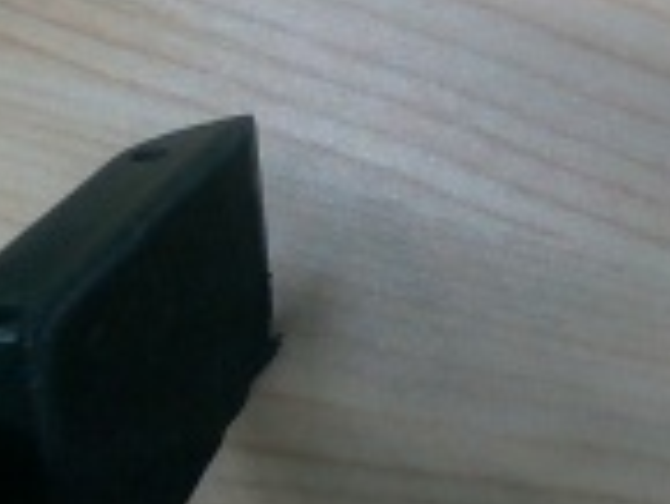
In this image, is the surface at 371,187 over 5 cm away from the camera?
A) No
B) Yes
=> B)
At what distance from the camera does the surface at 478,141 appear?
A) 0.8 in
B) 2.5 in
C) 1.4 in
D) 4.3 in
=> D)
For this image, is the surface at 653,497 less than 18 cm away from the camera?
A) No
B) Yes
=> B)
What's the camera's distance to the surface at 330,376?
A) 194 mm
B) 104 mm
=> B)
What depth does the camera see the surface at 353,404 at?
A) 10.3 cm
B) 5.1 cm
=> A)
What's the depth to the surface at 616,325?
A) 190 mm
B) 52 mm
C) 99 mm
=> C)
